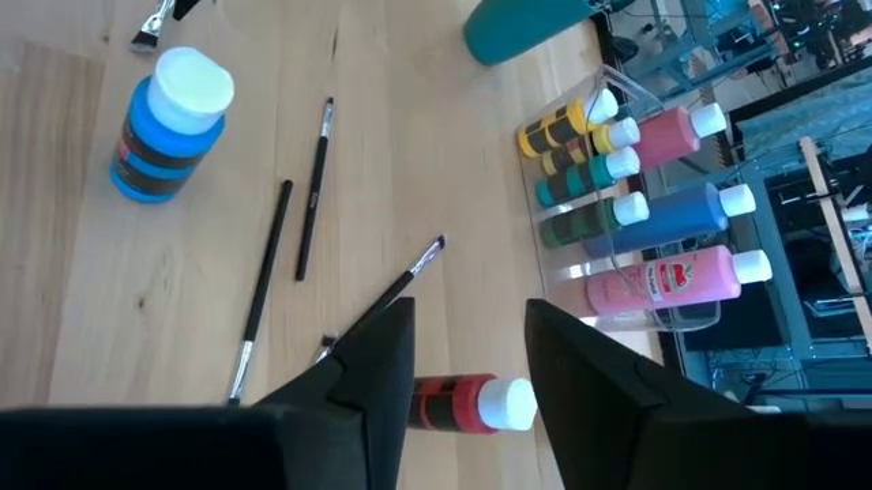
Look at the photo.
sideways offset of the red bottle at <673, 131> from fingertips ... right by 8.8 in
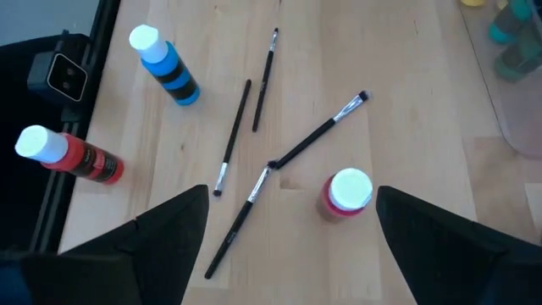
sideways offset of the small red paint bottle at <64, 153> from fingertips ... left by 7.4 in
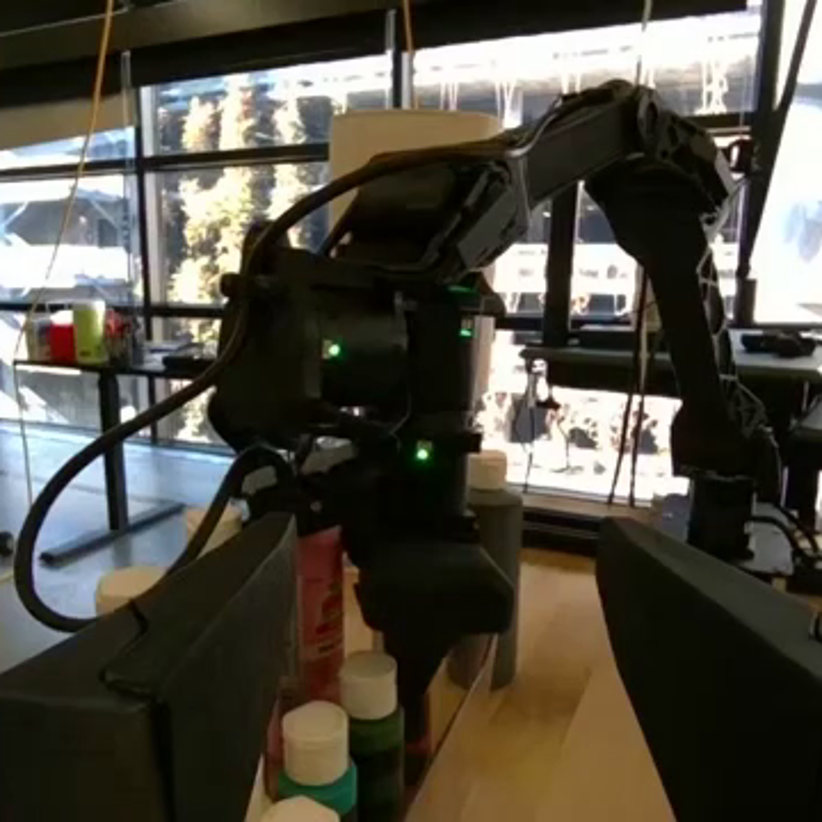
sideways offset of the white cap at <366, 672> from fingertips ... left by 0.6 in
